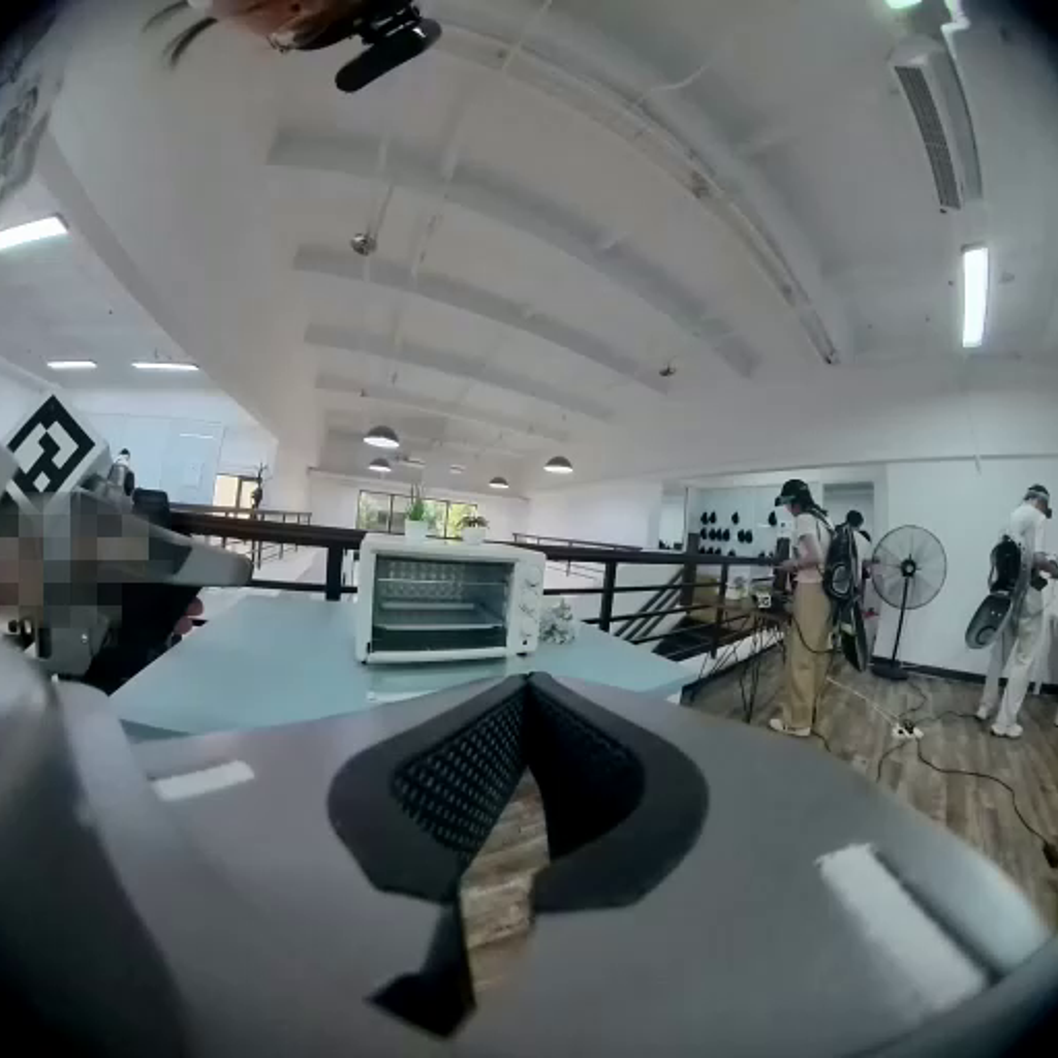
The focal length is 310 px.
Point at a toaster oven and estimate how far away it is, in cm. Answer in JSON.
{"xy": [445, 598], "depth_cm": 88.2}
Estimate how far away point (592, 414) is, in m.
5.26
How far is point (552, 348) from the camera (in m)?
3.85
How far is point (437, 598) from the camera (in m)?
0.87
